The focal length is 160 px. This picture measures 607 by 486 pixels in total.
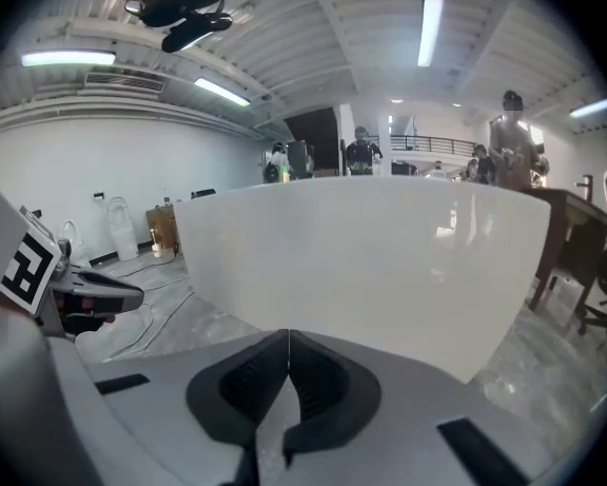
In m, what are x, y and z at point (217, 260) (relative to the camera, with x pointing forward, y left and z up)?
(0.604, 0.356, -0.073)

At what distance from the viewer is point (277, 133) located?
4.191 meters

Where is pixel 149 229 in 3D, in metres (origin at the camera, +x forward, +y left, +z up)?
(2.225, 2.878, 0.294)

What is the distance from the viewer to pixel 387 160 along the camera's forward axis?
2714 millimetres

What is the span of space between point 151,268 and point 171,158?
2486 millimetres

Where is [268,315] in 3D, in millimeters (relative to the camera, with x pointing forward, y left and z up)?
(552, 130, -272)

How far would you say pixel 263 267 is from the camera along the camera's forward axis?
48.3 cm

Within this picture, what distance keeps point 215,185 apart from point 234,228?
3756mm

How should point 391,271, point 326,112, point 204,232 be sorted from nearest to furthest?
point 391,271
point 204,232
point 326,112

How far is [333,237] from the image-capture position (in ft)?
1.167

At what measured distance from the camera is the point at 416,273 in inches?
11.54

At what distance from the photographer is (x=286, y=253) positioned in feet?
1.404

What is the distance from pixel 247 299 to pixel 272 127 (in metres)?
4.683

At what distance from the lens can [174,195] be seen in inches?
101.32

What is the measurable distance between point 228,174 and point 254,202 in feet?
13.540

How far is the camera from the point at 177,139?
238.8 centimetres

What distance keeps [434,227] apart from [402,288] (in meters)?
0.144

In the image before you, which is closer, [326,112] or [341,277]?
[341,277]

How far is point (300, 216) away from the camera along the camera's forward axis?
1.239 feet

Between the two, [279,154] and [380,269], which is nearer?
[380,269]

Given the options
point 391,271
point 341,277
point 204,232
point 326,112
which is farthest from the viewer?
point 326,112

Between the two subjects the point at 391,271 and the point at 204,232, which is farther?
the point at 204,232

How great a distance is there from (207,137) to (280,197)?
412.8 cm
